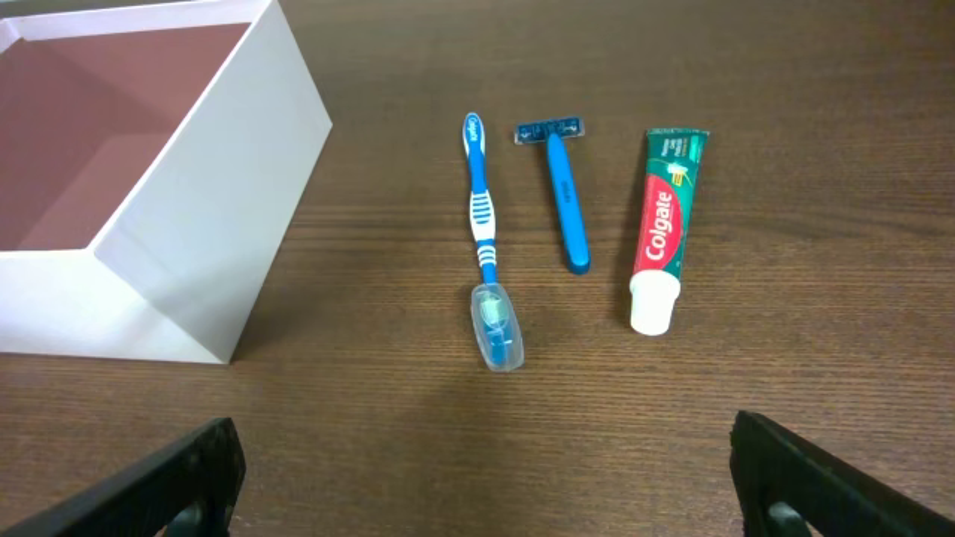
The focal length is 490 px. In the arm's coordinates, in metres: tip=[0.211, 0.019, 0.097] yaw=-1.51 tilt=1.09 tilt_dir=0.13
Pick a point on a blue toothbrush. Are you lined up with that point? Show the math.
Blue toothbrush: pixel (493, 311)
Where the gripper would land if lowered vertically: (510, 534)
Gap right in the image ≈ -0.003 m
Gap up in the image ≈ 0.084 m
Image right, in the arm's axes = (cos(yaw), sin(yaw)) = (cos(-1.51), sin(-1.51)) = (0.061, -0.998)
Image up, in the arm's axes = (-sin(yaw), cos(yaw)) = (0.998, 0.061)
Move = gap right * image right + gap up * image up = -0.003 * (0.061, -0.998) + 0.084 * (0.998, 0.061) = (0.084, 0.008) m
Target = tip + move = (0.211, 0.019) + (0.084, 0.008) = (0.295, 0.027) m
Distance to move = sqrt(0.084^2 + 0.008^2) = 0.084 m
Lined up (within 0.02 m)? 0.084 >= 0.02, so no
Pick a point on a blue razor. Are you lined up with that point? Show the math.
Blue razor: pixel (548, 132)
Where the gripper would land if lowered vertically: (510, 534)
Gap right in the image ≈ 0.033 m
Gap up in the image ≈ 0.218 m
Image right, in the arm's axes = (cos(yaw), sin(yaw)) = (cos(-1.51), sin(-1.51)) = (0.061, -0.998)
Image up, in the arm's axes = (-sin(yaw), cos(yaw)) = (0.998, 0.061)
Move = gap right * image right + gap up * image up = 0.033 * (0.061, -0.998) + 0.218 * (0.998, 0.061) = (0.220, -0.020) m
Target = tip + move = (0.211, 0.019) + (0.220, -0.020) = (0.431, -0.001) m
Distance to move = sqrt(0.220^2 + (-0.020)^2) = 0.221 m
Lined up (within 0.02 m)? 0.221 >= 0.02, so no
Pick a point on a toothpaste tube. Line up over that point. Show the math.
Toothpaste tube: pixel (675, 143)
Where the gripper would land if lowered vertically: (510, 534)
Gap right in the image ≈ 0.103 m
Gap up in the image ≈ 0.194 m
Image right, in the arm's axes = (cos(yaw), sin(yaw)) = (cos(-1.51), sin(-1.51)) = (0.061, -0.998)
Image up, in the arm's axes = (-sin(yaw), cos(yaw)) = (0.998, 0.061)
Move = gap right * image right + gap up * image up = 0.103 * (0.061, -0.998) + 0.194 * (0.998, 0.061) = (0.200, -0.091) m
Target = tip + move = (0.211, 0.019) + (0.200, -0.091) = (0.411, -0.072) m
Distance to move = sqrt(0.200^2 + (-0.091)^2) = 0.220 m
Lined up to begin with (within 0.02 m)? 0.220 >= 0.02, so no
